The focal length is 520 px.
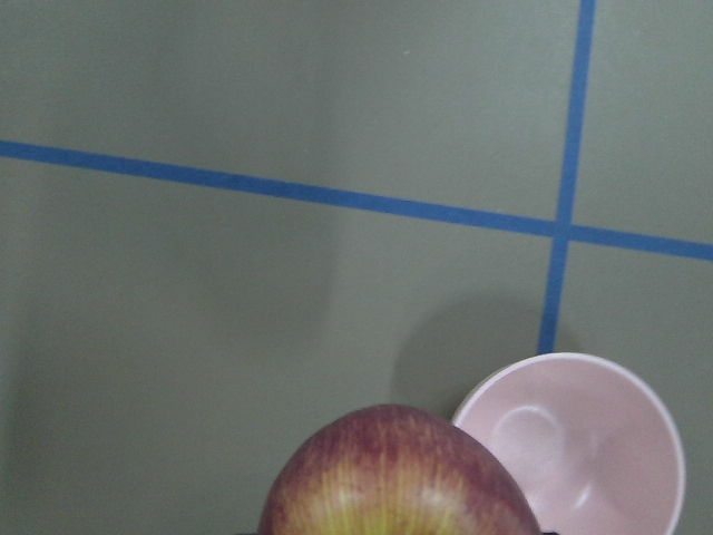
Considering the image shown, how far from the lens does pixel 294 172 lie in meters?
0.31

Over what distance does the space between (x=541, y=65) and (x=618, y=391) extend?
19.7 cm

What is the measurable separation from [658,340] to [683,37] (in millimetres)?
186

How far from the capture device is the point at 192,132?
1.026 feet

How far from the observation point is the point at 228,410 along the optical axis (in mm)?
303

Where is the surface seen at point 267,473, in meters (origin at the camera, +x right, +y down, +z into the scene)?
(-0.052, 0.119, 0.302)

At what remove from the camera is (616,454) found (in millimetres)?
295

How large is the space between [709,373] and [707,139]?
0.459 feet

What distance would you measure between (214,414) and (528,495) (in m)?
0.19

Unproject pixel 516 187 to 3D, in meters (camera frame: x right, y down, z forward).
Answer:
(0.096, -0.049, 0.309)

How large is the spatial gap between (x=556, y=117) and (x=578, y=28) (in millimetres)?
59

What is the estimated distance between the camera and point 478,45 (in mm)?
315

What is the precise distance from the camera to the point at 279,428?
30.2 cm

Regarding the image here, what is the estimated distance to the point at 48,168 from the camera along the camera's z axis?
1.021ft

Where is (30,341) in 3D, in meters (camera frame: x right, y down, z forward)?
(-0.193, 0.043, 0.305)

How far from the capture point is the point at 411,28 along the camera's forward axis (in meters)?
0.32

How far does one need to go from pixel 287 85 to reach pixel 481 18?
0.412 ft

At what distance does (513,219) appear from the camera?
308mm
